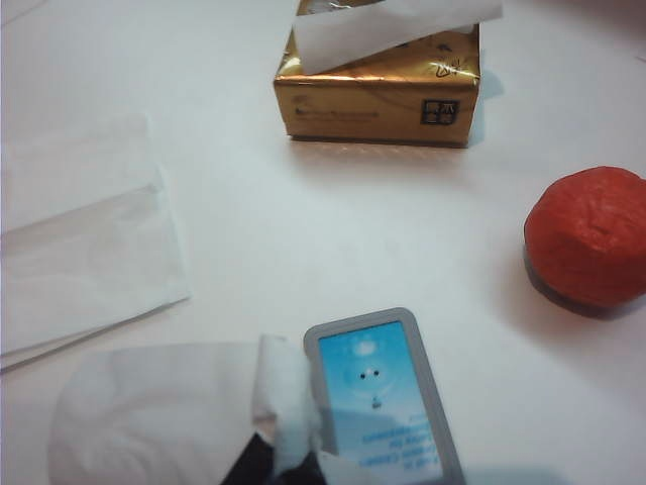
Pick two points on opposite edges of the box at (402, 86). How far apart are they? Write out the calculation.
Physical size ≈ 13.2 cm
Edge pixels: (275, 90), (479, 85)
Size in pixels = sqrt((479 - 275)^2 + (90 - 85)^2) = 204 px
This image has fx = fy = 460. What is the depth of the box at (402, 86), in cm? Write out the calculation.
Distance = focal length * physical size / size in pixels = 460 * 13.2 / 204 = 29.8 cm
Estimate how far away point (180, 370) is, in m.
0.153
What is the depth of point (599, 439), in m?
0.230
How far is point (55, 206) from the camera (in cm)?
33.7
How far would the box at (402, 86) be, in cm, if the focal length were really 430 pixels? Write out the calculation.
Distance = focal length * physical size / size in pixels = 430 * 13.2 / 204 = 27.8 cm
